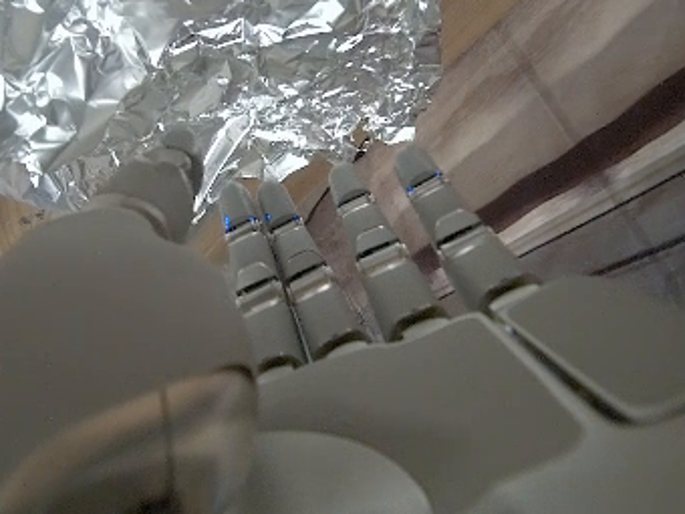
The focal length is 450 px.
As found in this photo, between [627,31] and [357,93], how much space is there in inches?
10.86

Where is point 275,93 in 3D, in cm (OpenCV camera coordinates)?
(-4.7, -10.2, 29.4)

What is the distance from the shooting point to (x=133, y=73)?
18.4 centimetres

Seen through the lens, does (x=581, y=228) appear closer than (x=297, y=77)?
No

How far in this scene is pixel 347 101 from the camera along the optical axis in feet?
1.08

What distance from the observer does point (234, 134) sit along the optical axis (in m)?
0.32

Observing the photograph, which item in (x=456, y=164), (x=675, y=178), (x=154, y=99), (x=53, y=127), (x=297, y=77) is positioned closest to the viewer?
(x=53, y=127)

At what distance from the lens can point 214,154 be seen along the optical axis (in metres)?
0.33

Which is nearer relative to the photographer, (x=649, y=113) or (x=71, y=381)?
(x=71, y=381)

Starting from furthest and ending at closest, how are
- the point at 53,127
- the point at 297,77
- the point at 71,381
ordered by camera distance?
1. the point at 297,77
2. the point at 53,127
3. the point at 71,381

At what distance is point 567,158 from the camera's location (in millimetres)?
507

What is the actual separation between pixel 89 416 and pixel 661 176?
51.6cm

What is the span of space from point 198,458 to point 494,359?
4.3 centimetres

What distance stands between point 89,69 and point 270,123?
16.0 centimetres

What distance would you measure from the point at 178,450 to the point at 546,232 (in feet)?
1.82

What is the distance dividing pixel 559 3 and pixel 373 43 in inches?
11.20

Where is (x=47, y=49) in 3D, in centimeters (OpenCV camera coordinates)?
(-11.7, -7.6, 15.7)

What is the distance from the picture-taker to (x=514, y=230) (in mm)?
571

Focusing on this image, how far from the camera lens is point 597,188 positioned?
49.4 cm

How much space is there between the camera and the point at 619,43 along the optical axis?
1.462 feet

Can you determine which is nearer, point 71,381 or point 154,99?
point 71,381

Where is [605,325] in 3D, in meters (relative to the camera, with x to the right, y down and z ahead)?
(0.036, 0.009, 0.071)

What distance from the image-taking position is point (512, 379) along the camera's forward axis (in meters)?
0.07
